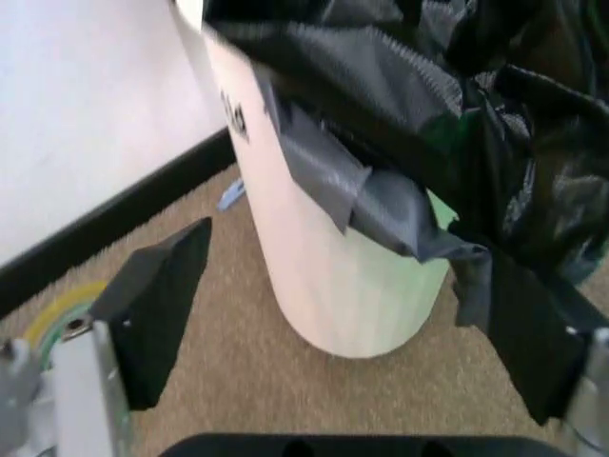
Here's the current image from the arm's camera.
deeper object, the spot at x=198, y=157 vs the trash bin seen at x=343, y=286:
The spot at x=198, y=157
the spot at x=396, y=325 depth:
0.28 m
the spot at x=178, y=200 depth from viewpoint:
0.48 m
